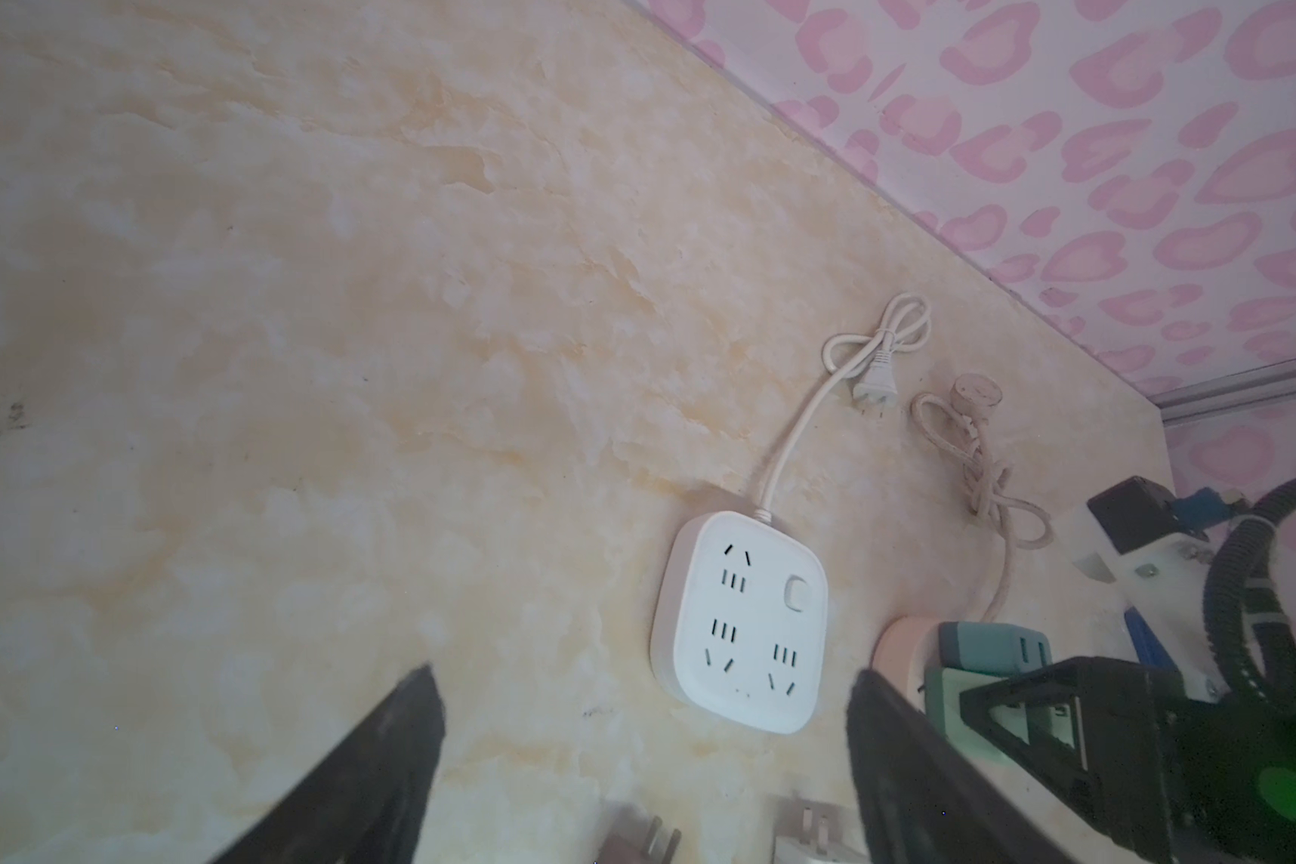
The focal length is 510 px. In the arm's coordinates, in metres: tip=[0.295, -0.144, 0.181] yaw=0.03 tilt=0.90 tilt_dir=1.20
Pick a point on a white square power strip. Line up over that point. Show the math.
White square power strip: pixel (736, 645)
Spot straight below the gripper: (470, 644)
Error right in the picture ~ 0.132 m
Error up in the picture ~ -0.004 m
Picture right, in the arm's axes = (cos(yaw), sin(yaw)) = (cos(0.03), sin(0.03)) = (1.000, 0.030)
Picture up, in the arm's axes = (-sin(yaw), cos(yaw)) = (-0.030, 1.000)
Move = error right * picture right + error up * picture up = 0.132 * (1.000, 0.030) + (-0.004) * (-0.030, 1.000) = (0.132, 0.000) m
New position = tip + move = (0.295, -0.144) + (0.132, 0.000) = (0.427, -0.144) m
Length of the move = sqrt(0.132**2 + 0.000**2) = 0.132 m
Lined up already (within 0.02 m)? 0.132 >= 0.02, so no
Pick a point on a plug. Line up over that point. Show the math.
Plug: pixel (872, 390)
Spot straight below the gripper: (470, 644)
Error right in the picture ~ 0.279 m
Error up in the picture ~ 0.160 m
Picture right, in the arm's axes = (cos(yaw), sin(yaw)) = (cos(0.03), sin(0.03)) = (1.000, 0.030)
Picture up, in the arm's axes = (-sin(yaw), cos(yaw)) = (-0.030, 1.000)
Move = error right * picture right + error up * picture up = 0.279 * (1.000, 0.030) + 0.160 * (-0.030, 1.000) = (0.274, 0.168) m
New position = tip + move = (0.295, -0.144) + (0.274, 0.168) = (0.569, 0.024) m
Length of the move = sqrt(0.274**2 + 0.168**2) = 0.321 m
Lined up already (within 0.02 m)? 0.321 >= 0.02, so no
